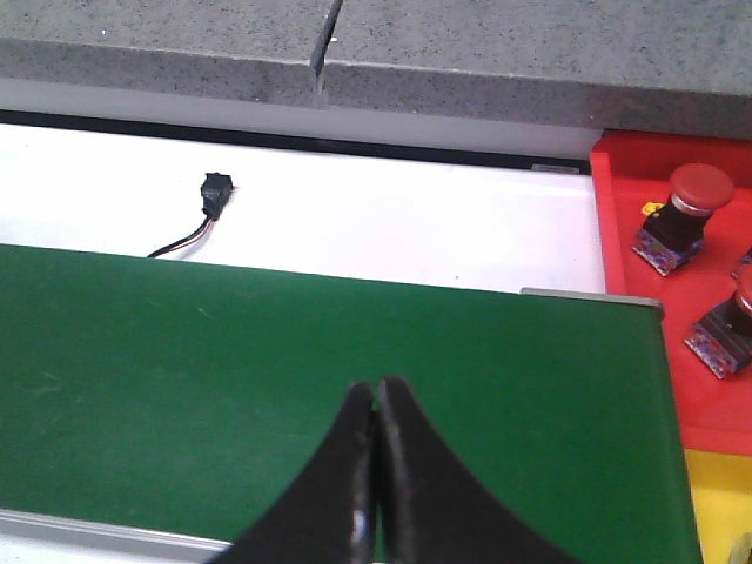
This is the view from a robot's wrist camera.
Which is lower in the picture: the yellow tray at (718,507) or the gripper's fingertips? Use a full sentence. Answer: The yellow tray at (718,507) is lower in the picture.
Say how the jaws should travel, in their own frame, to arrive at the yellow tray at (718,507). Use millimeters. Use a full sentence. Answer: Using the gripper's own axes, the move from the fingertips to the yellow tray at (718,507) is 189 millimeters right, 167 millimeters down and 161 millimeters forward.
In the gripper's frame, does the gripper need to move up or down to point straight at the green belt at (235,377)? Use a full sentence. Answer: To aim directly at the green belt at (235,377), the end effector must shift, in its own frame, down.
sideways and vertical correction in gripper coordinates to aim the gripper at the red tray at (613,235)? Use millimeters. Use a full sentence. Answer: The alignment correction needed for the red tray at (613,235) in the tool frame is 161 millimeters right and 48 millimeters down.
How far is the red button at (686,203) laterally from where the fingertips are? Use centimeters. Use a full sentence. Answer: Taken left-right from the claw, the red button at (686,203) is located 19.1 centimeters right.
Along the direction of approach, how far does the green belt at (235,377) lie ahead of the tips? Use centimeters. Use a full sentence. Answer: In the gripper's forward direction, the gap from the tips to the green belt at (235,377) measures 16.5 centimeters.
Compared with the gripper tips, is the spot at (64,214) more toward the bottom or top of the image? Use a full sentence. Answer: The spot at (64,214) is nearer the top of the image than the gripper tips.
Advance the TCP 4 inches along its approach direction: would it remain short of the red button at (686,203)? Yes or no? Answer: Yes.
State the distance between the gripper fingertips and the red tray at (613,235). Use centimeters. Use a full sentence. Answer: The separation between the fingertips and the red tray at (613,235) measures 33.2 centimeters.
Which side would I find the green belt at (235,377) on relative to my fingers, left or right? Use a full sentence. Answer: Relative to my fingers, the green belt at (235,377) is on my left.
